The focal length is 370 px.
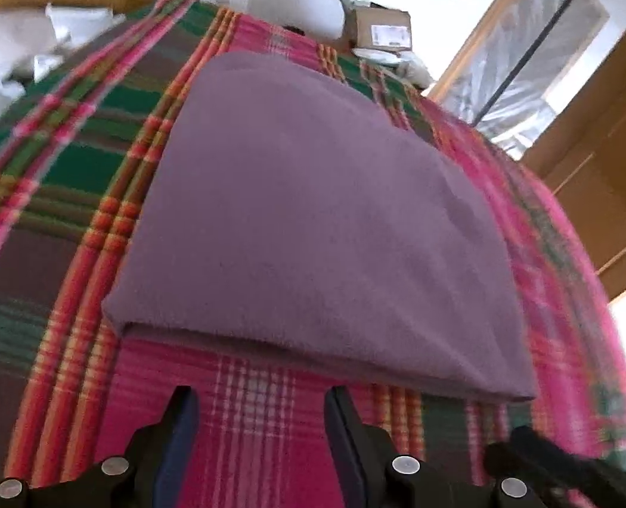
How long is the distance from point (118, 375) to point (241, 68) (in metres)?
0.193

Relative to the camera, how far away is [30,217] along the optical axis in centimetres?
13.4

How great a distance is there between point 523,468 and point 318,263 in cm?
15.2

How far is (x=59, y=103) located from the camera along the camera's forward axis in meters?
0.187

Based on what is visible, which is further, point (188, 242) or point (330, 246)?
point (330, 246)

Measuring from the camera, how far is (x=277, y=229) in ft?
0.463

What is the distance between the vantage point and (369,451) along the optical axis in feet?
0.271

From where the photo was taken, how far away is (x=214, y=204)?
0.448 ft

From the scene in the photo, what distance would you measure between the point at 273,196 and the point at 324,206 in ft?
0.079

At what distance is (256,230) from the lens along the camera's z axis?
0.448 ft

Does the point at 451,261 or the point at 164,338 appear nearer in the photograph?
the point at 164,338

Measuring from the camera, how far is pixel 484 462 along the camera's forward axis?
16.8 centimetres

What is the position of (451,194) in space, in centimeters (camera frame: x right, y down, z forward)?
(9.9, -4.4, 24.7)

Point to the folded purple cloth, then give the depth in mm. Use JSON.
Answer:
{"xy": [321, 224], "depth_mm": 154}

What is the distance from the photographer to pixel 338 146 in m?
0.195

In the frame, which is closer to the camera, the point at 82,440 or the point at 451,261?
the point at 82,440

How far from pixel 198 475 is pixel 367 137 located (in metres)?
0.206

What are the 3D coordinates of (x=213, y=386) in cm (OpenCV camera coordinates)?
(-3.8, 5.1, 13.2)
